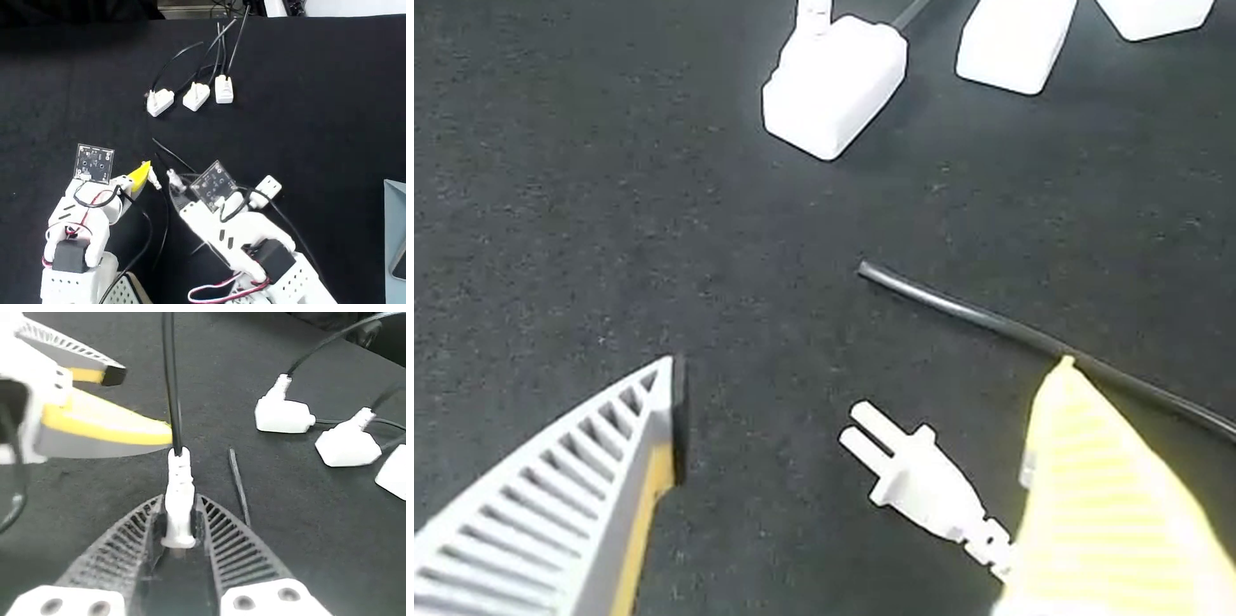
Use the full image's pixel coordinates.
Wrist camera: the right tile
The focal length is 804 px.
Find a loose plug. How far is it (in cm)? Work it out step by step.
Position in the image: (917, 478)
Opposite edges: (843, 430), (1002, 523)
Apparent size = √((1002 − 843)² + (523 − 430)²) = 184 px
Real size ≈ 4.3 cm
Distance = focal length × real size ÷ apparent size = 804 × 4.3 ÷ 184 = 18.8 cm
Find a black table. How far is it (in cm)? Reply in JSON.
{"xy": [441, 101], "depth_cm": 30.0}
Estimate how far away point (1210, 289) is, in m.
0.23
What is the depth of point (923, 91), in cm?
28.0
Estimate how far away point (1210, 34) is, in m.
0.28
